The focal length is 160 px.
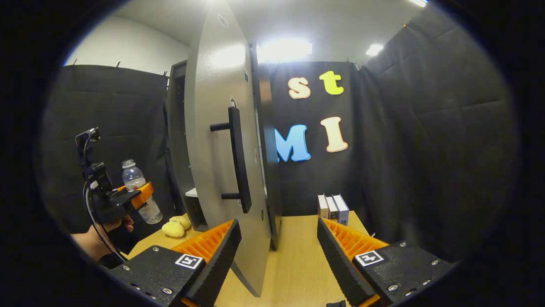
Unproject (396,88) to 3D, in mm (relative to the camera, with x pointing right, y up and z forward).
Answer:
(788, 468, 691)

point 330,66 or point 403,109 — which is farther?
point 330,66

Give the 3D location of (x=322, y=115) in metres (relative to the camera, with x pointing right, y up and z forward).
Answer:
(0.378, 0.328, 1.119)

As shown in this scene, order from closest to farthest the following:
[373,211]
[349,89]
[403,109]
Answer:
[403,109] < [373,211] < [349,89]

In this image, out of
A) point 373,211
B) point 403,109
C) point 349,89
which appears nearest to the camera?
point 403,109

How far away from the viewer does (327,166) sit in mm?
1044

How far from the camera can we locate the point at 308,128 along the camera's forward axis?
110.5 centimetres

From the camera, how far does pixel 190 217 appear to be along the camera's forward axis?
20.31 inches

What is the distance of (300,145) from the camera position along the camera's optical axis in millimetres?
1075

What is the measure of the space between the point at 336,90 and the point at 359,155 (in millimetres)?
646

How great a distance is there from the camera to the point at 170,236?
0.572 metres

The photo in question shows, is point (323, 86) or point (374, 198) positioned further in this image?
point (323, 86)

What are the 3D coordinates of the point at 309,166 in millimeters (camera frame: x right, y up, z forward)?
(251, -99, 1056)

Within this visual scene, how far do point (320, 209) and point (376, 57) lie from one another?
127.2cm

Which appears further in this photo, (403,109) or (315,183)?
(315,183)

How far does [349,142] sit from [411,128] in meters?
0.491

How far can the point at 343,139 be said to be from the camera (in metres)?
1.067

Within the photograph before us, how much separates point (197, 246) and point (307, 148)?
40.84 inches

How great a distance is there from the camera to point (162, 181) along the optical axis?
84.2 centimetres

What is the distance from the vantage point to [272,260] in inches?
19.34

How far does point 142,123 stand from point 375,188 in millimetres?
1626

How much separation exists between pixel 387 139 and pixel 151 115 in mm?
1602

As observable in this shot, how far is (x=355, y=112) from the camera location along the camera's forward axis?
1.100 metres
